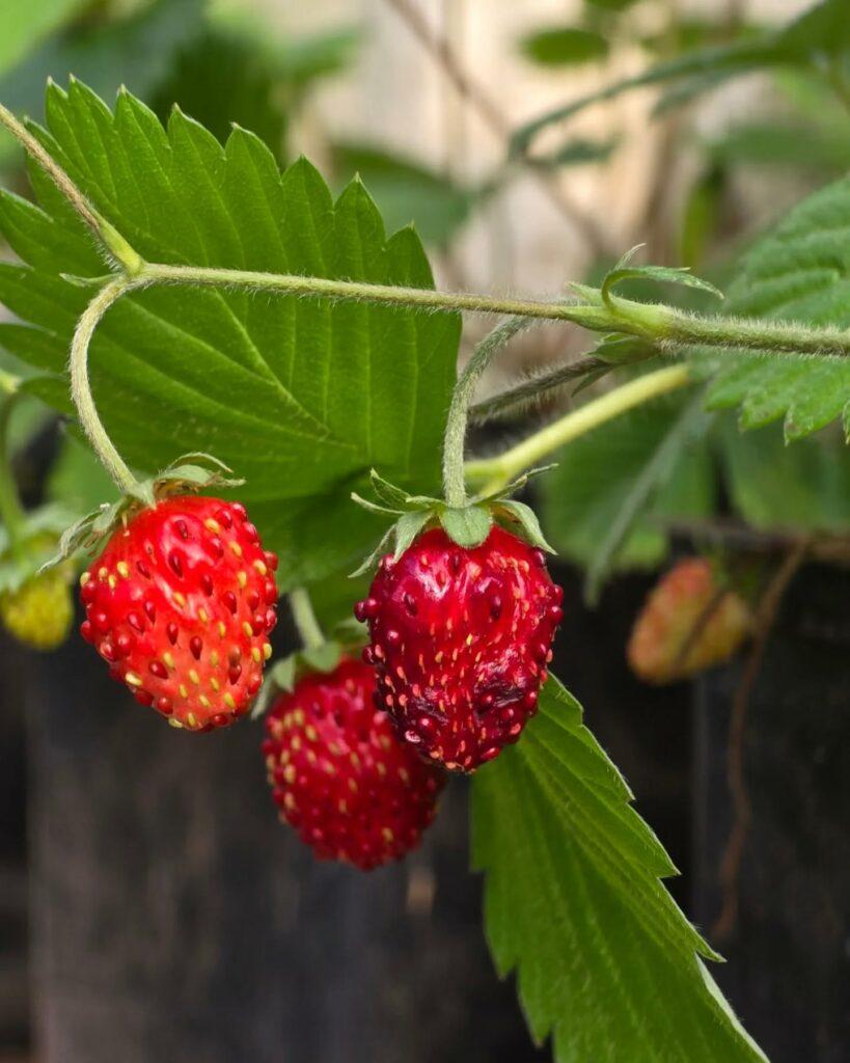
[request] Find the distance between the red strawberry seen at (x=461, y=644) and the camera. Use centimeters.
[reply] Looks like 12.2 cm.
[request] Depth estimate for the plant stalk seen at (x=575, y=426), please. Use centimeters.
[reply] Close to 15.2 cm.
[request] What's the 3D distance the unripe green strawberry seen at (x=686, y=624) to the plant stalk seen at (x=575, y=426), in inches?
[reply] Close to 1.4 in.
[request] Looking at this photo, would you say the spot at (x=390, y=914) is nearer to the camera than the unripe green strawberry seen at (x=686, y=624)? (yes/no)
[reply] no
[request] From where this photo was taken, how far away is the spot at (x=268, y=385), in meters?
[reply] 0.139 m.
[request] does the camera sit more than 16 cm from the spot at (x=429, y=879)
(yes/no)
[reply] yes
